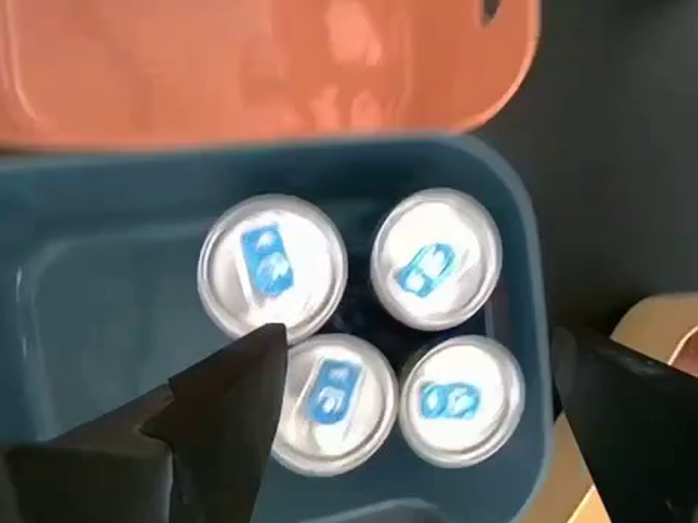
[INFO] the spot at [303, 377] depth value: 175 mm
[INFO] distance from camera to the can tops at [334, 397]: 178 mm
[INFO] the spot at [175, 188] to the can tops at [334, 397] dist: 122 mm
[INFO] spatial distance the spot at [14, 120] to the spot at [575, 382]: 305 mm
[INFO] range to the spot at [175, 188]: 226 mm
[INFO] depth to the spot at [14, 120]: 269 mm
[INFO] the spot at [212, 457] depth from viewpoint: 71 mm
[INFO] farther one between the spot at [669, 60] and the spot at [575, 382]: The spot at [669, 60]
